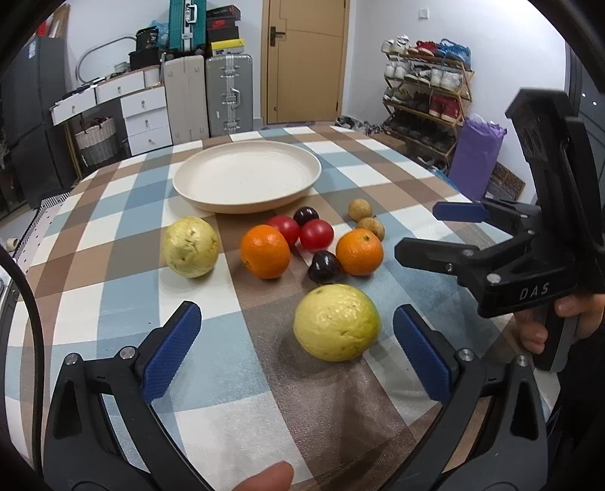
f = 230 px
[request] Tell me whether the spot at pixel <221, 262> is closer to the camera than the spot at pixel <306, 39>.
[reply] Yes
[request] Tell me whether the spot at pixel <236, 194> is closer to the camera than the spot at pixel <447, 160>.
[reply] Yes
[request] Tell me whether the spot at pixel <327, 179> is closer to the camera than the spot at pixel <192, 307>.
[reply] No
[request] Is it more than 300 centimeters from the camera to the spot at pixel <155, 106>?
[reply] No
